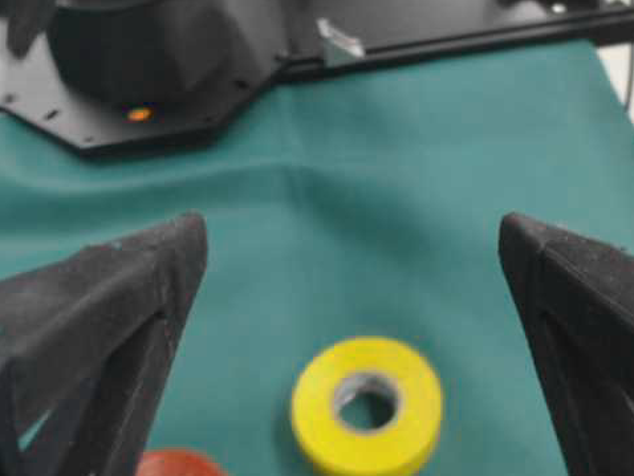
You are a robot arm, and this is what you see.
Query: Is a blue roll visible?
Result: no
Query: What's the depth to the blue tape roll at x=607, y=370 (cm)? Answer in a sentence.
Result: I can't find the blue tape roll in this picture.
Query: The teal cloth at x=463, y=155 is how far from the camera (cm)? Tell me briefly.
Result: Estimated at 55.3 centimetres.
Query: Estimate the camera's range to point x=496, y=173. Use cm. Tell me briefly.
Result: Maybe 54.2 centimetres.
